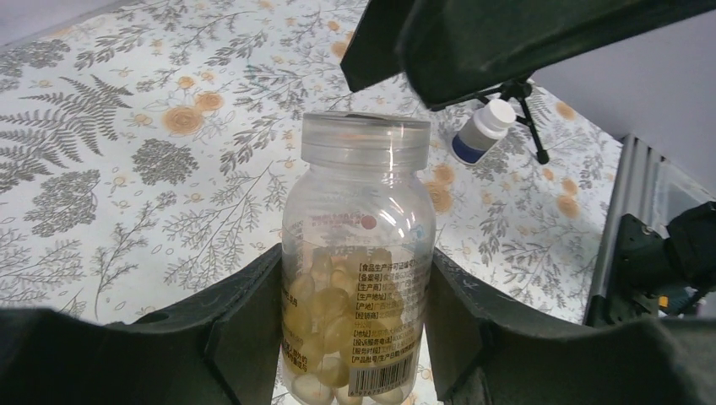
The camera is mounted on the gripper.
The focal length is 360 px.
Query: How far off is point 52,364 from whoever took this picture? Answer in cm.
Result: The range from the camera to point 52,364 is 3.7cm.
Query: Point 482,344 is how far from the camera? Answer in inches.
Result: The distance between the lens and point 482,344 is 2.9in.
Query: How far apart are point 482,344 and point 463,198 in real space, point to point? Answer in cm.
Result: The direct distance between point 482,344 and point 463,198 works out to 42.3cm.
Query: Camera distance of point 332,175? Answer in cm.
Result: Point 332,175 sits 10.0cm from the camera.
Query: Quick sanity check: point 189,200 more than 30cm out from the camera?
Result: Yes
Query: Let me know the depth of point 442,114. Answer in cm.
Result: From the viewpoint of this photo, point 442,114 is 54.8cm away.
